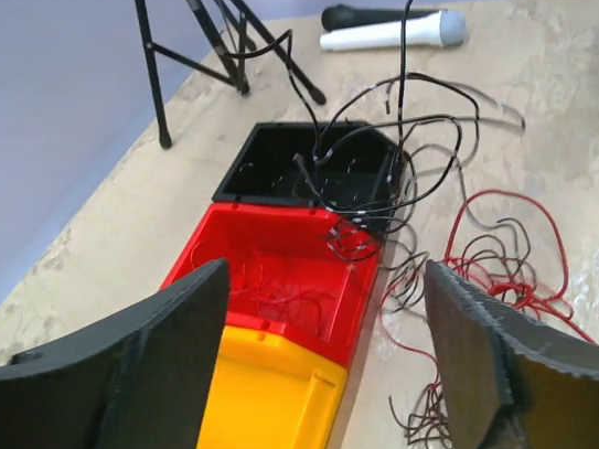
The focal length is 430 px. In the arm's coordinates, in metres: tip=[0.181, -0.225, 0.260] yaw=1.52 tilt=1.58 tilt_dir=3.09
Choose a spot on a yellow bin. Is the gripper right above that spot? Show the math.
Yellow bin: pixel (274, 395)
Going straight down, the gripper lands at: (429, 441)
Offset right in the image ≈ -0.131 m
Offset up in the image ≈ 0.044 m
Image right, in the arm's axes = (cos(yaw), sin(yaw)) = (cos(1.52), sin(1.52)) = (0.051, 0.999)
Image up, in the arm's axes = (-sin(yaw), cos(yaw)) = (-0.999, 0.051)
Move = offset right · image right + offset up · image up = -0.131 · (0.051, 0.999) + 0.044 · (-0.999, 0.051) = (-0.051, -0.129) m
New position = tip + move = (0.181, -0.225) + (-0.051, -0.129) = (0.130, -0.354) m
Distance to move = √((-0.051)² + (-0.129)²) = 0.139 m
Lined up (within 0.02 m)? 0.139 ≥ 0.02, so no
